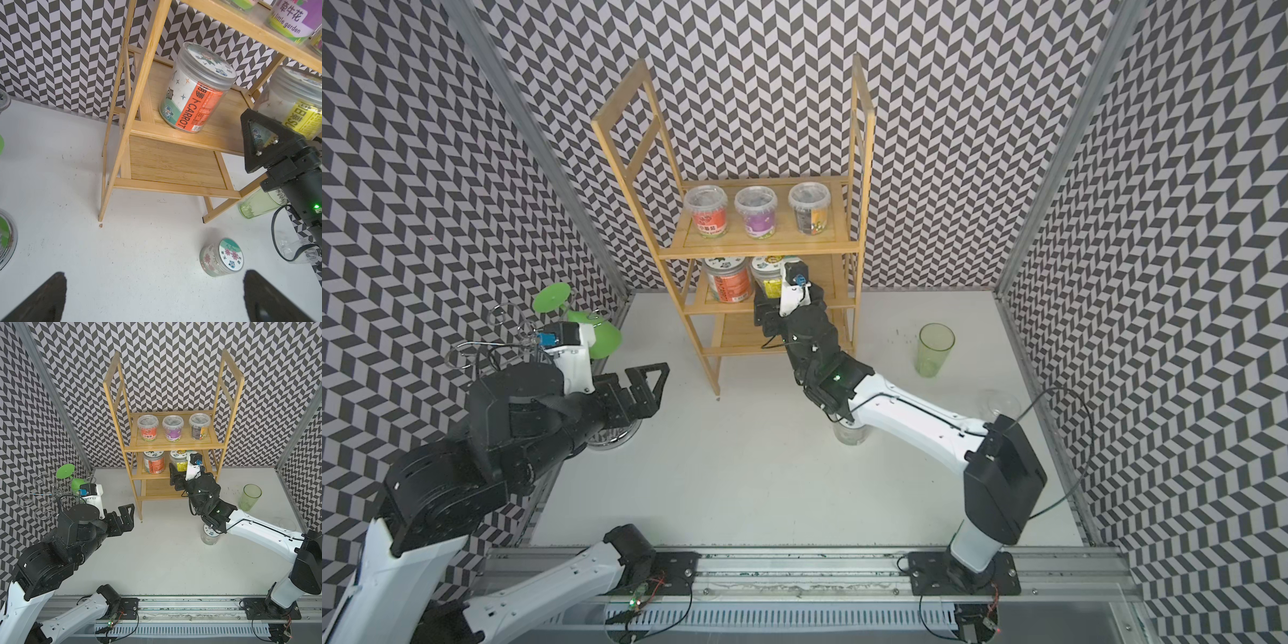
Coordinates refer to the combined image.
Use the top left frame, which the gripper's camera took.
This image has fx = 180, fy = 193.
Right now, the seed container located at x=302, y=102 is 27 centimeters from the gripper tips.
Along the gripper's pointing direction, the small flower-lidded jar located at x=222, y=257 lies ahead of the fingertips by 25 centimeters.
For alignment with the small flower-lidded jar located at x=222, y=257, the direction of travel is right.
